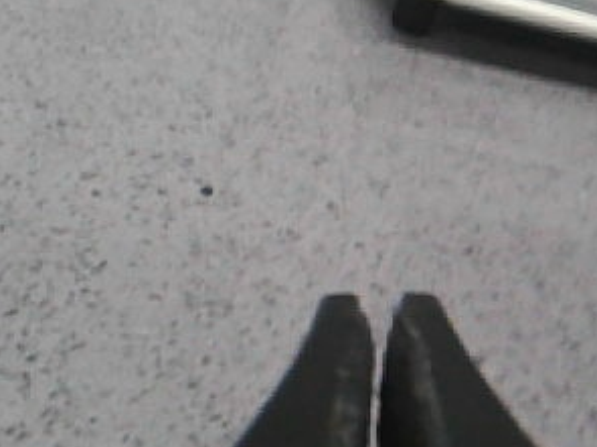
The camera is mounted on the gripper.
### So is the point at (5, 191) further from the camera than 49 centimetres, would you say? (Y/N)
N.

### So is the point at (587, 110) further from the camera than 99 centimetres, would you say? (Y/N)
N.

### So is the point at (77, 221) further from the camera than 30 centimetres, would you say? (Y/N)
N.

